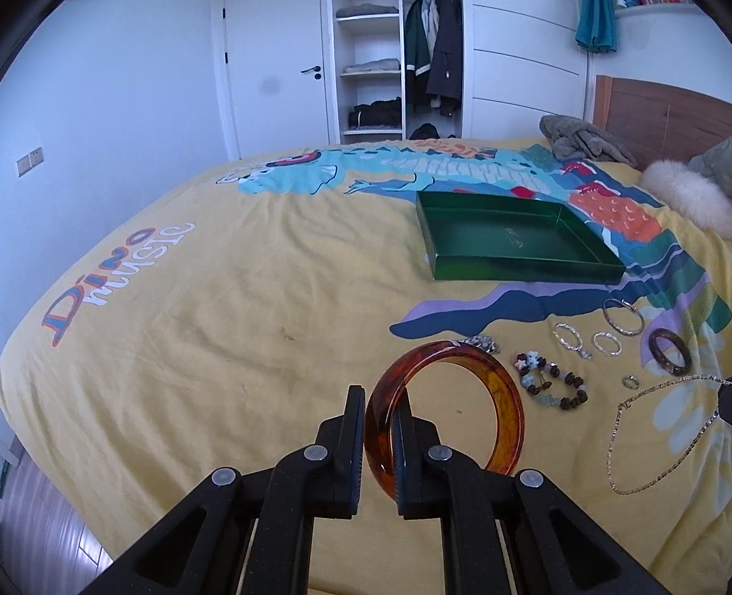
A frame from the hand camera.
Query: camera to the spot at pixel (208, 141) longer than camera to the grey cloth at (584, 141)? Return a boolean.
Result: True
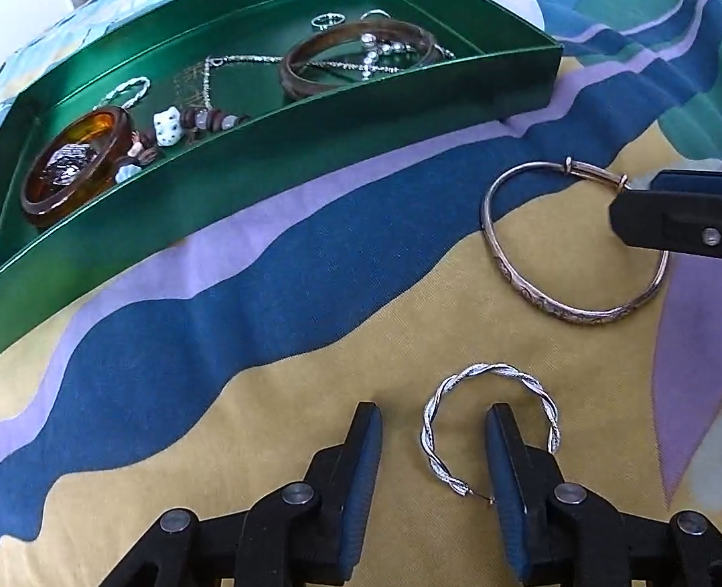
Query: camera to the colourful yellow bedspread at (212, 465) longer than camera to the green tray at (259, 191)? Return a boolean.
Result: False
